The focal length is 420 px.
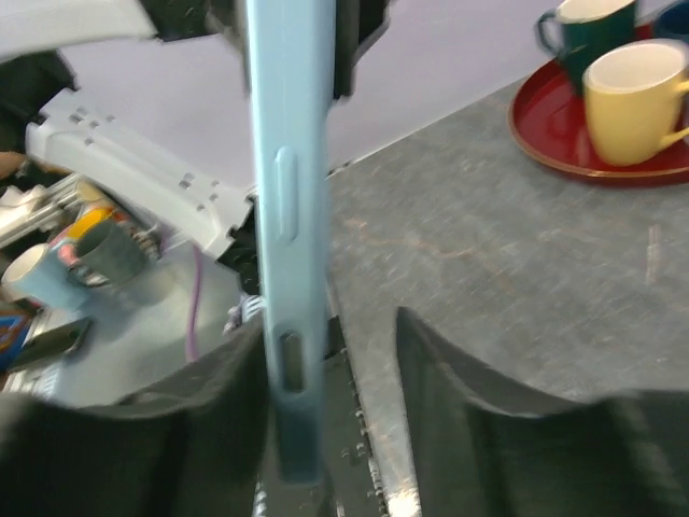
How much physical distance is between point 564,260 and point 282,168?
0.425 m

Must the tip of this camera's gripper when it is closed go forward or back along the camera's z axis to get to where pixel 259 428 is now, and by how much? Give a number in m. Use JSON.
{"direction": "back", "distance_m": 0.036}

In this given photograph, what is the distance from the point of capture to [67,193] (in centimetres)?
106.2

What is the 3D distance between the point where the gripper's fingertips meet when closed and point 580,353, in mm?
306

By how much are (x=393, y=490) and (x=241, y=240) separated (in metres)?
0.267

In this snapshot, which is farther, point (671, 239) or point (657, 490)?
point (671, 239)

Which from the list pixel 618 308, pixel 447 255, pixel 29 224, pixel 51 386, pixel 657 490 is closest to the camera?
pixel 657 490

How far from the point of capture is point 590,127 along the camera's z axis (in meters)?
0.457

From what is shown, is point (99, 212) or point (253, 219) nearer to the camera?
point (253, 219)

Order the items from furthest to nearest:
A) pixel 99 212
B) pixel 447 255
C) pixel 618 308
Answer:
pixel 99 212, pixel 447 255, pixel 618 308

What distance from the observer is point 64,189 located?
1070 mm

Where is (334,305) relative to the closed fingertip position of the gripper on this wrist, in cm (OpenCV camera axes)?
(-0.8, 3.6, 37.1)

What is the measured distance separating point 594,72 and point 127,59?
60.0cm

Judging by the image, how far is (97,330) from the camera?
70.0 centimetres

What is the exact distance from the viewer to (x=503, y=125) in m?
0.598

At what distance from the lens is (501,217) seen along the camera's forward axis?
49.5 cm

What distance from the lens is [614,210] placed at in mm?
438

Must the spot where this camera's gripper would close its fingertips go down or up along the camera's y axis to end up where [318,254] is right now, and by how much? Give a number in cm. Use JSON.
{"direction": "up", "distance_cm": 2.2}

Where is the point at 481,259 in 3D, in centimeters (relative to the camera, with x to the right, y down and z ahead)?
(15.5, 0.0, 47.0)

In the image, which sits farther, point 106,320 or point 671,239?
point 106,320

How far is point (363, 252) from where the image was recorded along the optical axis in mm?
555

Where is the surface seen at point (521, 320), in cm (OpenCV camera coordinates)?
(17.3, 5.9, 40.5)

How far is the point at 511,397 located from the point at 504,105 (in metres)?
0.647

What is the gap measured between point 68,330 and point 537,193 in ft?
2.519

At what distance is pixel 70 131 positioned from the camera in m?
0.363

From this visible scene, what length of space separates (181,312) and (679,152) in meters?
0.663

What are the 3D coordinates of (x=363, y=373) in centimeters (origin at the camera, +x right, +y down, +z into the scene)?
(2.2, 12.0, 44.3)
